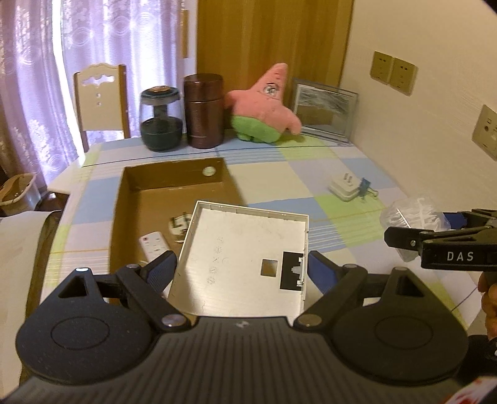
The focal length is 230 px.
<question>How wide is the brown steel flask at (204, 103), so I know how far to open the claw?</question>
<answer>10.1 cm</answer>
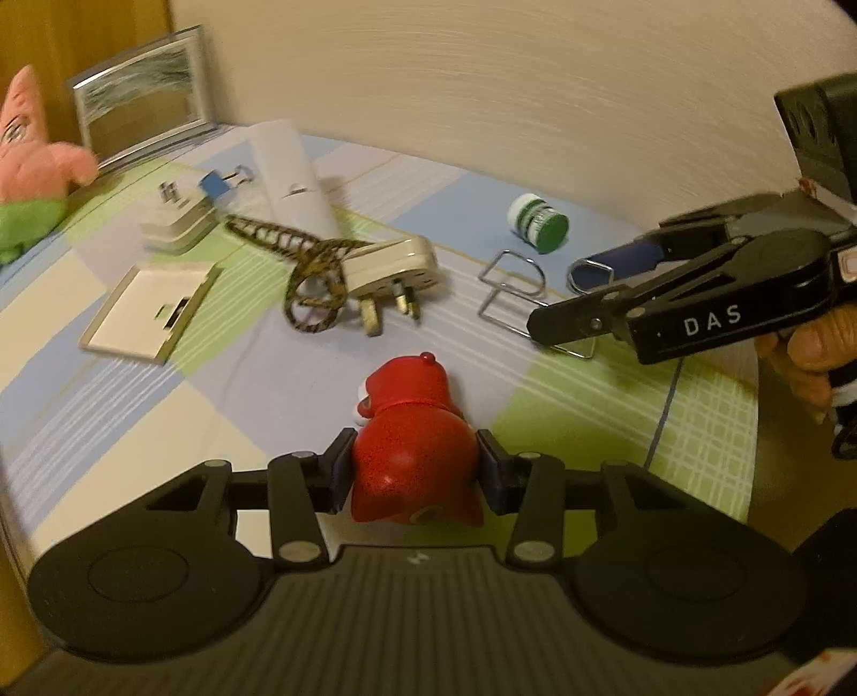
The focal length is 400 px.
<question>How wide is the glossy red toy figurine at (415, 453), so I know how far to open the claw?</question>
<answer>3.9 cm</answer>
